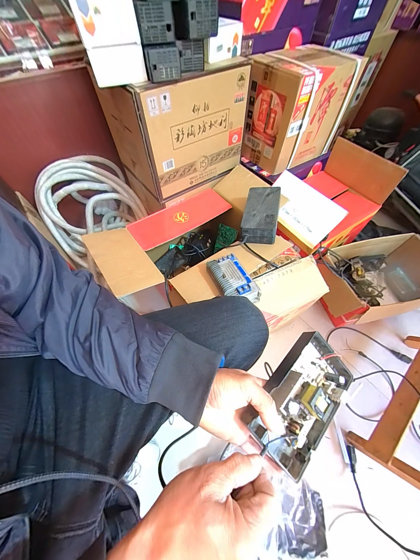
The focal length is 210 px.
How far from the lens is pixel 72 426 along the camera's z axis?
279 mm

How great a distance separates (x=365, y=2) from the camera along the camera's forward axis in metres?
0.71

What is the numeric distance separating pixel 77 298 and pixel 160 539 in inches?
10.07

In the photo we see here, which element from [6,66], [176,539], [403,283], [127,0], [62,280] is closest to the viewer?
[176,539]

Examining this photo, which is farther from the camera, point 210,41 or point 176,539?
point 210,41

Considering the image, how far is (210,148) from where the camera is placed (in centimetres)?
71.6

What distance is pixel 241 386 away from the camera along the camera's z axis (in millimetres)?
249

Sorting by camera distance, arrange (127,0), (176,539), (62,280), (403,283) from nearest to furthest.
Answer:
(176,539) → (62,280) → (127,0) → (403,283)

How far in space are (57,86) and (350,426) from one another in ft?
4.73

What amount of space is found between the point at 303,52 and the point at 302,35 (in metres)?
0.04

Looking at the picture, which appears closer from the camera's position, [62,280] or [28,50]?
[62,280]

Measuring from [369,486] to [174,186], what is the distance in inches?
42.46

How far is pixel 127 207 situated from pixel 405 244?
1.25 meters

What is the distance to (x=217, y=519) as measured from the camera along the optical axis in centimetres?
17.8

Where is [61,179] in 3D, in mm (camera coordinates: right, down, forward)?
(-579, -392, 811)

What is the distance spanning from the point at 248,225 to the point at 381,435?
685 mm

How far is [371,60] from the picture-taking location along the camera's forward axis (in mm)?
995

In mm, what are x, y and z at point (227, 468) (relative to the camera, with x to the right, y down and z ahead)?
(18, 190, 209)

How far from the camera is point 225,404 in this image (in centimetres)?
25.1

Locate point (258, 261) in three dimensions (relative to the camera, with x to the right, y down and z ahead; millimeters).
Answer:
(142, -53, 604)

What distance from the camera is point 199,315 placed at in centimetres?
33.4

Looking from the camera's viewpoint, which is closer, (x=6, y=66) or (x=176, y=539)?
(x=176, y=539)

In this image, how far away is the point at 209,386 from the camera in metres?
0.25
